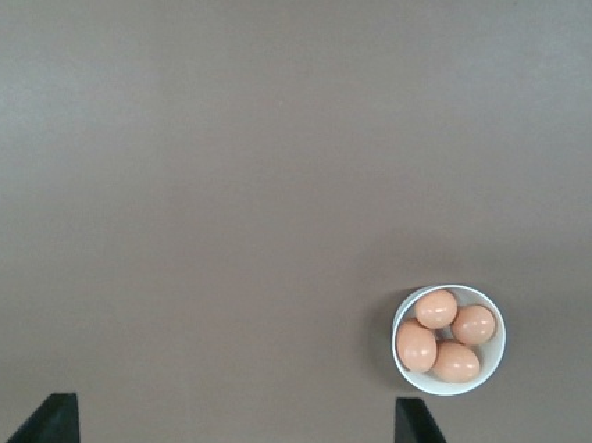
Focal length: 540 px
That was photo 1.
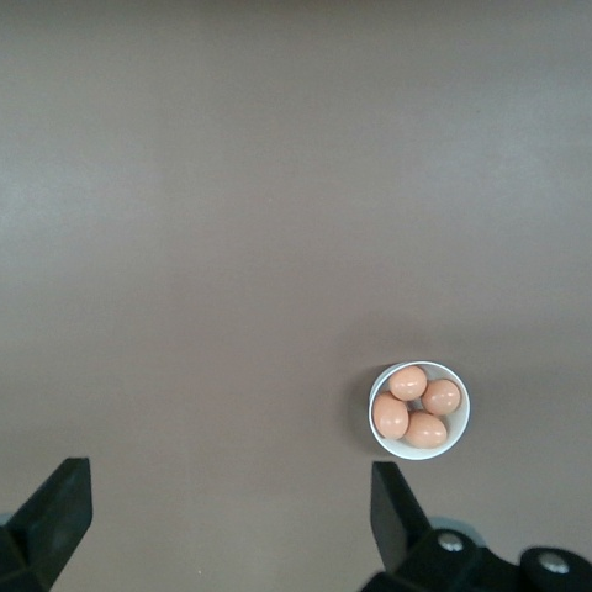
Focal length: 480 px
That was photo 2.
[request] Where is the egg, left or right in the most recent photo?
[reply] right
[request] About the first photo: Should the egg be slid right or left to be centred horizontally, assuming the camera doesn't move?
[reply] left
